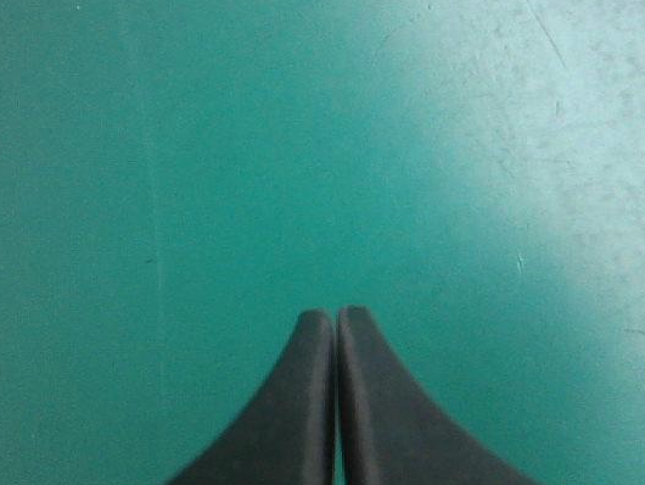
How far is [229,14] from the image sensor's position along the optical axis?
31.1 centimetres

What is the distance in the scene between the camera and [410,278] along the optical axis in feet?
0.918

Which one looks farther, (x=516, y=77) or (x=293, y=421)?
(x=516, y=77)

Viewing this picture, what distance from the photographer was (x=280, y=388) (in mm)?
89

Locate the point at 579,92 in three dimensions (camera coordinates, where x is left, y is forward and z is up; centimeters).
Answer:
(-11.0, 25.4, 6.4)

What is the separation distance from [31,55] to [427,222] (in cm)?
25.8

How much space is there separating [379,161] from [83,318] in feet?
0.622

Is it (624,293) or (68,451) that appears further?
(68,451)

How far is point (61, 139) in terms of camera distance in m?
0.350

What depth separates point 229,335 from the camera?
313 millimetres

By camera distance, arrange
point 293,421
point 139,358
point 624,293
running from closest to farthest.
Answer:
point 293,421 < point 624,293 < point 139,358

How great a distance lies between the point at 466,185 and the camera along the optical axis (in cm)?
27.1

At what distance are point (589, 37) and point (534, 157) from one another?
5.6 centimetres

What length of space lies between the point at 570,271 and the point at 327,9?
0.167m

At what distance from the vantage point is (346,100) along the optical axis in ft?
0.951

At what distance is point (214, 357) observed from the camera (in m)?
0.316

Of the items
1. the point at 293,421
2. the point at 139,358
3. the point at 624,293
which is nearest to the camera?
the point at 293,421

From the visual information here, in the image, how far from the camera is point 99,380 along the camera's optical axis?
34.0cm

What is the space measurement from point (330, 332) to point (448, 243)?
0.582 feet

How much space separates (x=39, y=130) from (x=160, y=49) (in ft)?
0.301

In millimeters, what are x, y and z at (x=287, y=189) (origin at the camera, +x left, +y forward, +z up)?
(17, 301, 27)

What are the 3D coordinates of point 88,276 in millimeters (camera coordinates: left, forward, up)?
(131, 344, -18)

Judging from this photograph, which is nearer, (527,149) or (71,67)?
(527,149)
